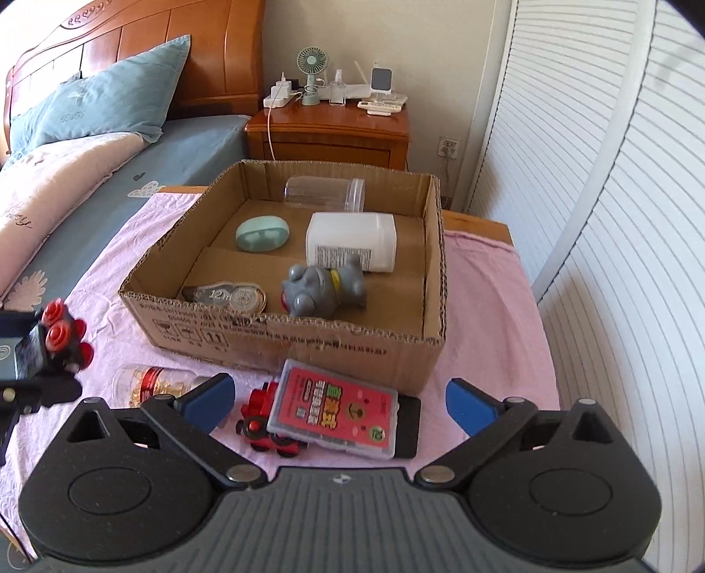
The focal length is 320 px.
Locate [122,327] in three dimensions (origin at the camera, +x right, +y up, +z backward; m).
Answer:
(-0.232, -0.026, -0.294)

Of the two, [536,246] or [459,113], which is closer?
[536,246]

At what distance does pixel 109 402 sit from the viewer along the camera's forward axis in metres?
0.239

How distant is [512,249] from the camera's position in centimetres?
39.1

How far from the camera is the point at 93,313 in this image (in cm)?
30.4

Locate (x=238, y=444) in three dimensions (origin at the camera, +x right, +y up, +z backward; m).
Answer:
(-0.079, -0.109, -0.227)

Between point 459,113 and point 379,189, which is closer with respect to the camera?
point 379,189

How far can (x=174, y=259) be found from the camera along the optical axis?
293 mm

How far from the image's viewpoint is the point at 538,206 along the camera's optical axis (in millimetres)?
696

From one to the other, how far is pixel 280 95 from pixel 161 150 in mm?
420

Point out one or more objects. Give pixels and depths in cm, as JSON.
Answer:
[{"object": "tape dispenser", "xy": [229, 298], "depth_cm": 28.9}, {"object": "red card case", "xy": [337, 410], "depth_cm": 21.7}, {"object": "wooden nightstand", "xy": [331, 137], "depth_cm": 83.9}, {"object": "white bottle", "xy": [353, 240], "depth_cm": 29.5}, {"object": "box", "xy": [282, 342], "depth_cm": 22.2}, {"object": "grey toy animal", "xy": [324, 291], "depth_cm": 26.4}]

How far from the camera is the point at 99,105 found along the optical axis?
2.320 feet

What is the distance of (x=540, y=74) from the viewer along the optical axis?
597 mm

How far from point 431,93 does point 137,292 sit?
1230 millimetres

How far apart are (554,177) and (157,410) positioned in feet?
2.697

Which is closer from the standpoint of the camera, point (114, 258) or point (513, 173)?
point (114, 258)

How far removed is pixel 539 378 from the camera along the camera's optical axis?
0.861 ft

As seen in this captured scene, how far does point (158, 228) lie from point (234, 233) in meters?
0.134
